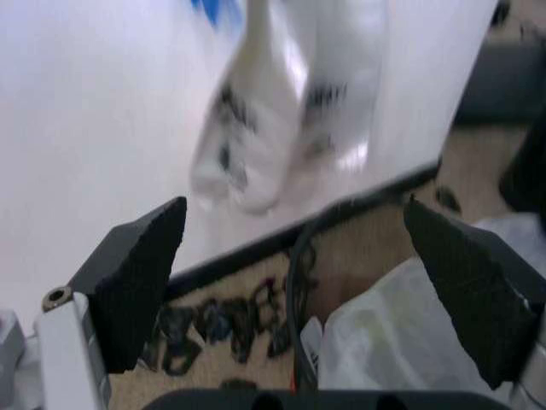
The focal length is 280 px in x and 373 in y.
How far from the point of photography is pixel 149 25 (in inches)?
12.71

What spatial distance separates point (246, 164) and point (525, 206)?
72.2cm

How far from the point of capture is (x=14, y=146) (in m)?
0.323

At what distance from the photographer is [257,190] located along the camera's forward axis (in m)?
0.395

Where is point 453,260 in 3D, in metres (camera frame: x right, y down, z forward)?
(0.061, 0.014, 0.093)

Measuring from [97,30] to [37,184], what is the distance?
174 millimetres

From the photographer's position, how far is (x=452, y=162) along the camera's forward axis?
83.2 cm

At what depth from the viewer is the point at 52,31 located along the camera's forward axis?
0.948 feet

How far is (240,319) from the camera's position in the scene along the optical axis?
535mm

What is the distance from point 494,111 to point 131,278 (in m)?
1.152

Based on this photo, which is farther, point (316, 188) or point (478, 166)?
point (478, 166)

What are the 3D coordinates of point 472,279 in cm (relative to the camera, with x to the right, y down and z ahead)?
(6.2, 1.7, 8.5)

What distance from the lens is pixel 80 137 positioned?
1.143 feet

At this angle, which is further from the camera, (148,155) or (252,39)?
(148,155)

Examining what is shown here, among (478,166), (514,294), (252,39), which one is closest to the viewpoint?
(514,294)

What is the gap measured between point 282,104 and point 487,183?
0.736m

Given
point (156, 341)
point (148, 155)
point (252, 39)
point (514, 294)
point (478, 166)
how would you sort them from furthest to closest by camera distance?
point (478, 166)
point (156, 341)
point (148, 155)
point (252, 39)
point (514, 294)

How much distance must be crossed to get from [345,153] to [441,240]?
38.3 centimetres

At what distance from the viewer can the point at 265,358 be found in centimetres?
49.8

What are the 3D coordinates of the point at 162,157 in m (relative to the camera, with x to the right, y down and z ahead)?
(-0.162, -0.053, 0.408)

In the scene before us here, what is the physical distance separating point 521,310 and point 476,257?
16 millimetres

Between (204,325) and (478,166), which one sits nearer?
(204,325)

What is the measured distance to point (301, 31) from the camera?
293mm
